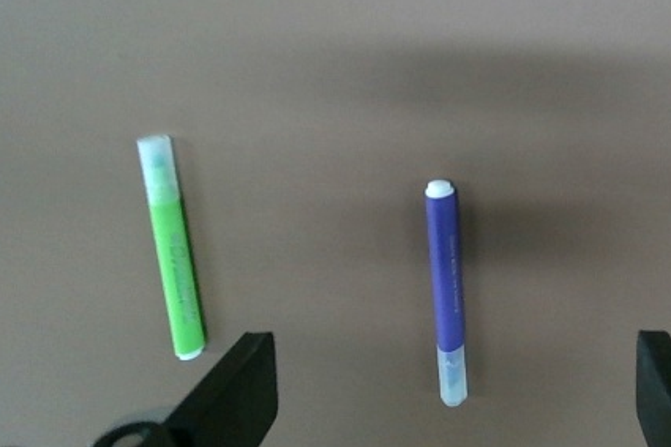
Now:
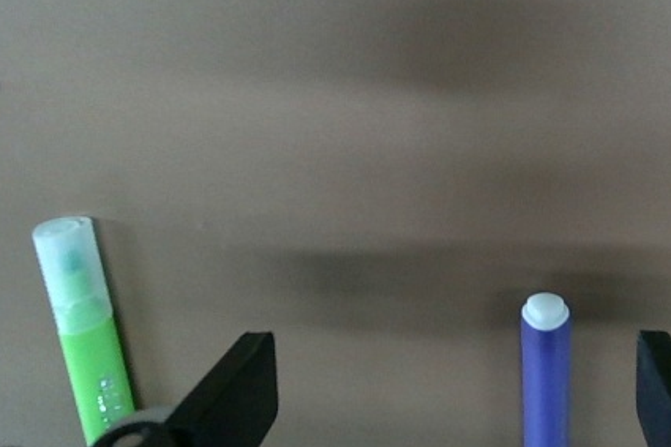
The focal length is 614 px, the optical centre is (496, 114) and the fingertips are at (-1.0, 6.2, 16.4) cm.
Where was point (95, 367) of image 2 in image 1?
[168, 226]
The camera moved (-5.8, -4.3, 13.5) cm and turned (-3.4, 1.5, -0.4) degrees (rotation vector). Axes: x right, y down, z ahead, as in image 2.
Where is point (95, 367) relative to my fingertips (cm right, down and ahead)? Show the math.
Same point in image 1: (168, 226)
Lens distortion: small
Without the rotation = (168, 226) rotated by (3.4, -1.5, 0.4) degrees = (149, 188)
Parallax in y = 188 - 367 = -179 px
Pixels from centre = 188 - 114 = 74 px
Depth = (focal length * move down - pixels from centre * move ahead) / parallax = (614 * (-4.3) - 74 * 13.5) / (-179) = (-2640.2 - 999) / (-179) = -3639.2 / (-179) = 20.3 cm
Right of the camera ≈ -13.4 cm
Down from the camera ≈ 8.5 cm
Offset = (right, down, depth) - fingertips = (-13.4, 8.5, 20.3) - (-1.0, 6.2, 16.4) = (-12.4, 2.3, 3.9) cm
Between the fingers? no
